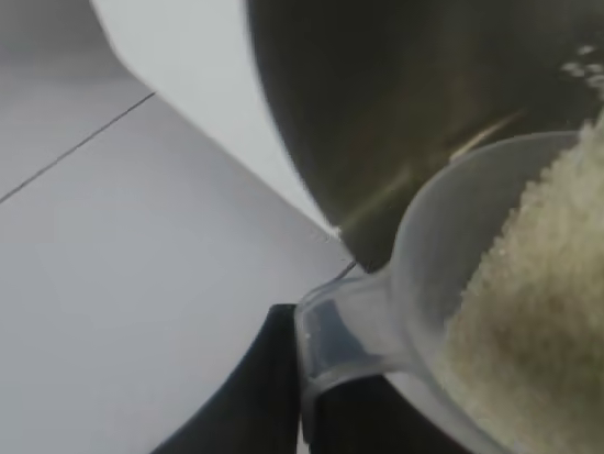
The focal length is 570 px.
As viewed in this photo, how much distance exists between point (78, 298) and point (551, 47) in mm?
498

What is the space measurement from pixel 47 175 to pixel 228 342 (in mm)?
278

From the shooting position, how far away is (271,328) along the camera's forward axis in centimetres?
10.6

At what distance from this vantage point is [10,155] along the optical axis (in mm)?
632

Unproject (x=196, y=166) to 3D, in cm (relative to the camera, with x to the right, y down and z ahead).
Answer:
(-11.7, -6.7, 62.9)

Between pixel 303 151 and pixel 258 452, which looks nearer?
pixel 258 452

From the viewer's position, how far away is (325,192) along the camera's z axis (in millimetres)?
249

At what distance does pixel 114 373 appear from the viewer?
53.5 centimetres

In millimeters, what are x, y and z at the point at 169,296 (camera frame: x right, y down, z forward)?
(-131, 68, 567)

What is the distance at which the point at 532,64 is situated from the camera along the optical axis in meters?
0.205

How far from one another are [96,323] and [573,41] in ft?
1.613

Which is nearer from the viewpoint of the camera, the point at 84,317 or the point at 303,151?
the point at 303,151

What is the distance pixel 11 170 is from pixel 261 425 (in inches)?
25.02

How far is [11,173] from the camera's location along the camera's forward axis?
0.622 m

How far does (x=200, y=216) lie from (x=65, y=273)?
5.69 inches

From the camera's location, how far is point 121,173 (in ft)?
2.049

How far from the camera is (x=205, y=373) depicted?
52.9 cm

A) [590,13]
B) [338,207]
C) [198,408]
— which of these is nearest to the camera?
[590,13]

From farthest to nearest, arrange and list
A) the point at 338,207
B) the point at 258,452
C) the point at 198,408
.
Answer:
the point at 198,408 → the point at 338,207 → the point at 258,452

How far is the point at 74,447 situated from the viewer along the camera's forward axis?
0.508 meters

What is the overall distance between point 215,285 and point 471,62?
40.6 centimetres

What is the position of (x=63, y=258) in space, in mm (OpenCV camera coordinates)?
(-242, 32, 584)

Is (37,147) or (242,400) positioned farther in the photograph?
(37,147)
